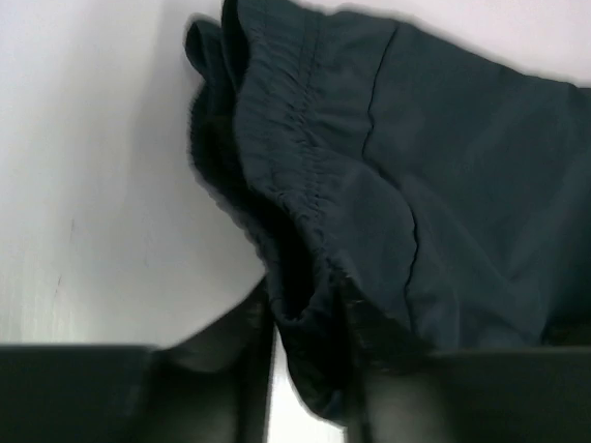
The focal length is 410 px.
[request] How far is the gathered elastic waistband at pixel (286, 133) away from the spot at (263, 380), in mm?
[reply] approx. 117 mm
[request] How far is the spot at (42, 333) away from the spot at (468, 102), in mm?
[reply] approx. 260 mm
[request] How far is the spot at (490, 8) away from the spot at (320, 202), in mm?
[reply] approx. 218 mm
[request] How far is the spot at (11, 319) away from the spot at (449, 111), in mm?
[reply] approx. 251 mm
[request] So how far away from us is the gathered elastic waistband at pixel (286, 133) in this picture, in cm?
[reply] approx. 19 cm
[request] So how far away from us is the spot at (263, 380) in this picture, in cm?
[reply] approx. 10 cm
